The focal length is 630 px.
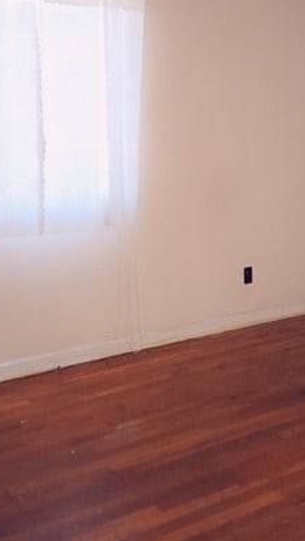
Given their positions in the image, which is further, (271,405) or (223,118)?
(223,118)

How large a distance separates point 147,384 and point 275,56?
2175mm

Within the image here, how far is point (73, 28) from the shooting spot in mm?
3005

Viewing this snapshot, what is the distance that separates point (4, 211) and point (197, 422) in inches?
52.4

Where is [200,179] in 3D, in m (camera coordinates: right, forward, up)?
(0.28, 3.75, 0.54)

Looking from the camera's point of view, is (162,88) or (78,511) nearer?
(78,511)

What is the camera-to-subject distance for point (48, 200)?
10.3 ft

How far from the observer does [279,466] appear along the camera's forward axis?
2484 millimetres

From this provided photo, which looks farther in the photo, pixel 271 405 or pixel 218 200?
pixel 218 200

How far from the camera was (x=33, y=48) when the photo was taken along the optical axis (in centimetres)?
292

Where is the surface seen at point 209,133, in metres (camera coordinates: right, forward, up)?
(0.34, 3.72, 0.82)

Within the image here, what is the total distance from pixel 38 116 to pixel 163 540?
1.93 metres

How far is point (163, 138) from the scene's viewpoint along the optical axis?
11.7 feet

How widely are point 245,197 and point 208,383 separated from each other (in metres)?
1.28

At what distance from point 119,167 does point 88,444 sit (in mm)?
1403

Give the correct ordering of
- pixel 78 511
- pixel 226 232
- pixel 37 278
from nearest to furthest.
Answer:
pixel 78 511, pixel 37 278, pixel 226 232

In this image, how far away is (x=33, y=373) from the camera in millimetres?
3379

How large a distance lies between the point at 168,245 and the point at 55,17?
142cm

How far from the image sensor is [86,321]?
352 cm

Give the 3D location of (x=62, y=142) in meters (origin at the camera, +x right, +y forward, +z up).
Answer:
(-0.45, 3.09, 0.63)

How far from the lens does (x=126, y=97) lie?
3.24 meters

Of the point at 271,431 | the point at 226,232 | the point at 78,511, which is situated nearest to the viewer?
the point at 78,511

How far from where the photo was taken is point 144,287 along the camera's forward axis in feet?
12.0
